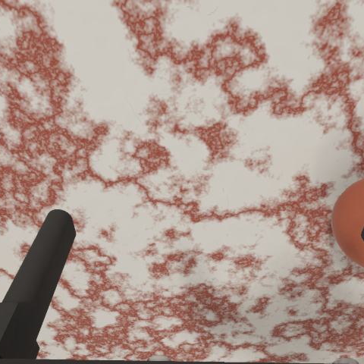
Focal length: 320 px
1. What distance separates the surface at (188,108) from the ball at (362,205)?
12.4 cm.
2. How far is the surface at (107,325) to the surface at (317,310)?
21.4 cm.
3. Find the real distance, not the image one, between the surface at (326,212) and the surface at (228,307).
13.5 cm.
